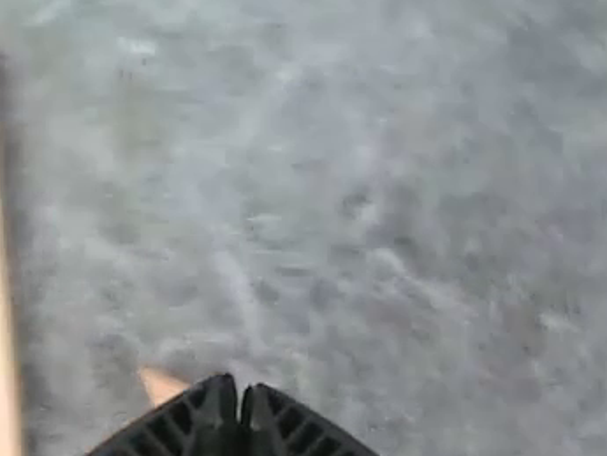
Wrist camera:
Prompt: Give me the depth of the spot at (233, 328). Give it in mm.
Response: 204 mm

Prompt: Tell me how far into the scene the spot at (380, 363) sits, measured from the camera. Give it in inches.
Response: 8.2 in

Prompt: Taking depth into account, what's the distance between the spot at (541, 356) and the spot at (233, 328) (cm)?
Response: 8.4 cm

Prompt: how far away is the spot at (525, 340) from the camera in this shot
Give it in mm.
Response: 215 mm

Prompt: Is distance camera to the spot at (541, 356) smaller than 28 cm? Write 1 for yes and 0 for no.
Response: 1

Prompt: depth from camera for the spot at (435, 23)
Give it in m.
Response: 0.219 m

